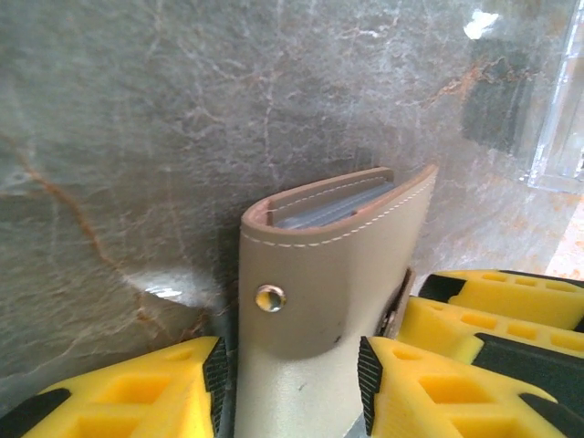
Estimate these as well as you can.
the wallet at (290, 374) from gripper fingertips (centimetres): 0.5
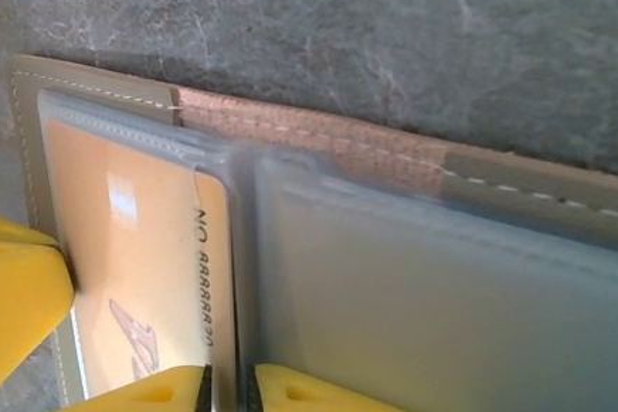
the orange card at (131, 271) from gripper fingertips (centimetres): 3.1
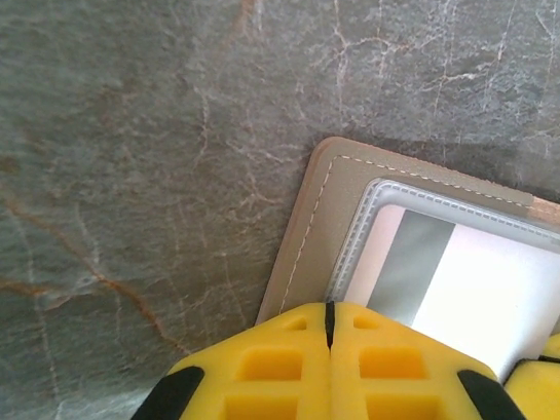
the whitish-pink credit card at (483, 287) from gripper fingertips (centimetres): 4.1
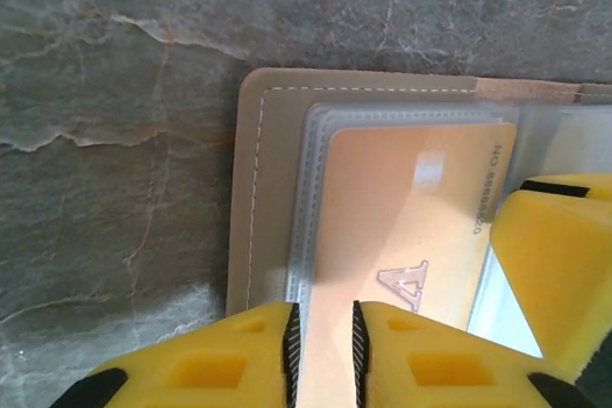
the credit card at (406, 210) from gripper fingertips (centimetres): 3.1
